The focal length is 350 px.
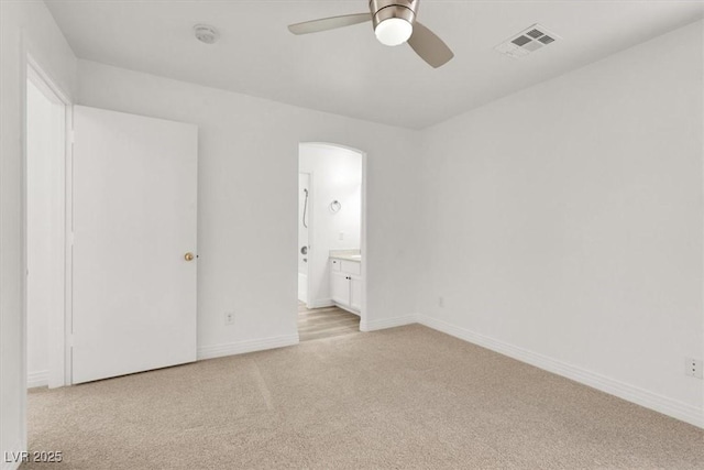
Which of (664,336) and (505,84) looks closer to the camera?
(664,336)

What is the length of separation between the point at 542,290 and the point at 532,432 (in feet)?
4.48

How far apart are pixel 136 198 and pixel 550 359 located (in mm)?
3710

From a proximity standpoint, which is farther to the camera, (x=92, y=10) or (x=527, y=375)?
(x=527, y=375)

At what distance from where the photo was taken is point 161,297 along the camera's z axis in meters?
2.90

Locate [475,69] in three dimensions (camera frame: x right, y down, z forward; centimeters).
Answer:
(102, -136, 286)

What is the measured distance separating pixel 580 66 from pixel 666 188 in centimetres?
115

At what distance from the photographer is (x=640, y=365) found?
8.00 feet

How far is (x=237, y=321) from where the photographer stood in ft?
11.0

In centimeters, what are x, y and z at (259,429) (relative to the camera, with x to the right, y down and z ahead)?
(-55, 116, 207)

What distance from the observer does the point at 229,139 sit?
3295mm

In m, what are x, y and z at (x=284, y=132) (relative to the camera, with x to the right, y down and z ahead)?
(-0.70, -1.05, 3.58)

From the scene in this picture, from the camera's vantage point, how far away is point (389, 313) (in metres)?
4.30

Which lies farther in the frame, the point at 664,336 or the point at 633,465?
the point at 664,336

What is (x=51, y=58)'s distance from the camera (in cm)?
218

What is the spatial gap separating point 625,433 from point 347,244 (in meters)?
4.21

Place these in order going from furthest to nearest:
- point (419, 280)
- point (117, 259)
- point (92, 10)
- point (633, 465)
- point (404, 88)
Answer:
point (419, 280), point (404, 88), point (117, 259), point (92, 10), point (633, 465)

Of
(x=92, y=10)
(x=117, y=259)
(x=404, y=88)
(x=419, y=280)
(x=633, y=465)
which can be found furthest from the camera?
(x=419, y=280)

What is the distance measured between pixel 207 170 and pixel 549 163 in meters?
3.05

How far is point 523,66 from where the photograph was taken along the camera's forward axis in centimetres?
279

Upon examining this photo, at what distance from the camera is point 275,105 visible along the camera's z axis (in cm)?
352

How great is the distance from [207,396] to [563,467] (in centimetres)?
221

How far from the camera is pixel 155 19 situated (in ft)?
7.27
